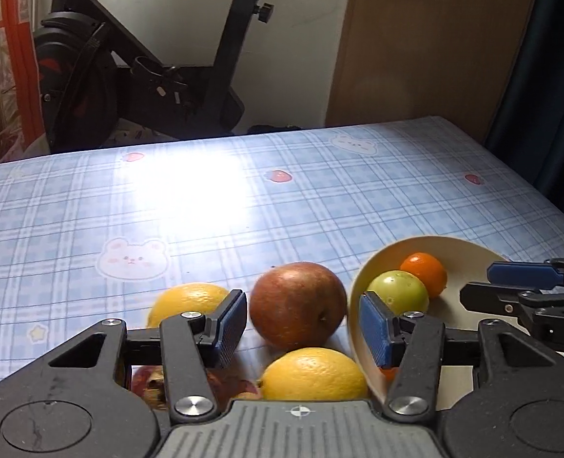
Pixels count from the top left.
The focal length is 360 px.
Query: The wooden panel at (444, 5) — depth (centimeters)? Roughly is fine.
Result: 48 cm.
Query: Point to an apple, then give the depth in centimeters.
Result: (296, 303), 22 cm
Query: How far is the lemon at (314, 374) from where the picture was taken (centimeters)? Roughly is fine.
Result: 19 cm.
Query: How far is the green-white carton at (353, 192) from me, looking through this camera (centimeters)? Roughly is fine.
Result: Not in the image.
